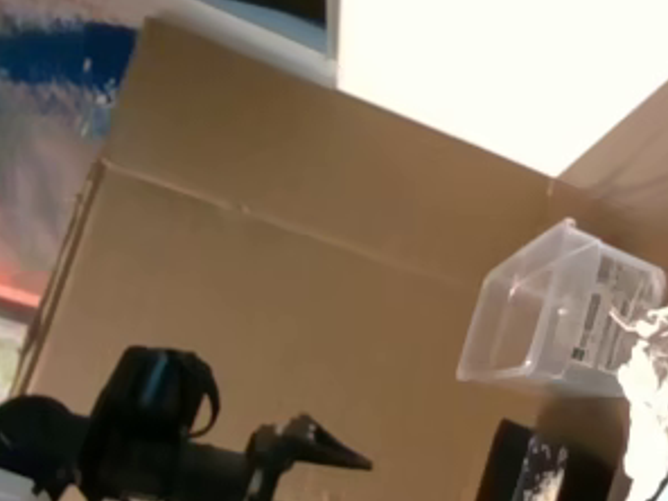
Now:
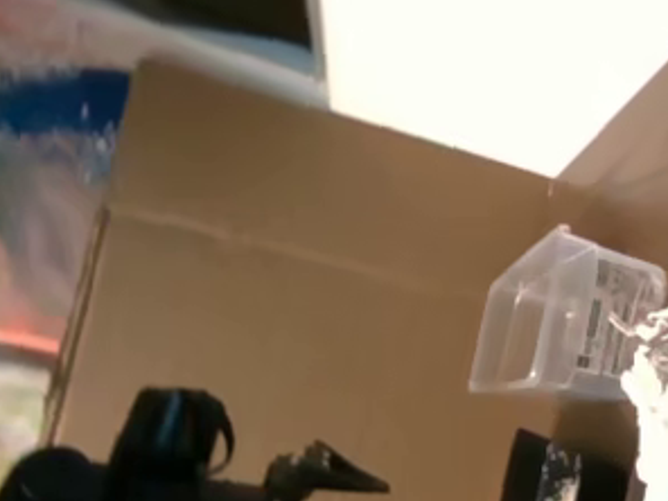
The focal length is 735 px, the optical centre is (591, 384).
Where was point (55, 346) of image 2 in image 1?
[35, 299]
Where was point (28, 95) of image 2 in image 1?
[29, 43]
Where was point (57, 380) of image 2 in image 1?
[34, 333]
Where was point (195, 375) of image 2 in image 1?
[179, 340]
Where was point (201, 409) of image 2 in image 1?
[189, 372]
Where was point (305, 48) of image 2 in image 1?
[319, 25]
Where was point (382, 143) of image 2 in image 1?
[386, 126]
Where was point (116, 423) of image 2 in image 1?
[99, 379]
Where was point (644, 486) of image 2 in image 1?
[630, 481]
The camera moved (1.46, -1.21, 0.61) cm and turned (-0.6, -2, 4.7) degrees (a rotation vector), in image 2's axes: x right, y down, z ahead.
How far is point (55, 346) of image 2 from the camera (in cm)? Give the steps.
Match in image 1: (35, 299)
Lens distortion: too large to triangulate
Depth by eye ≈ 100.3 cm
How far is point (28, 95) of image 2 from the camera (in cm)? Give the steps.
Match in image 1: (29, 43)
Lens distortion: too large to triangulate
Depth by eye ≈ 99.7 cm
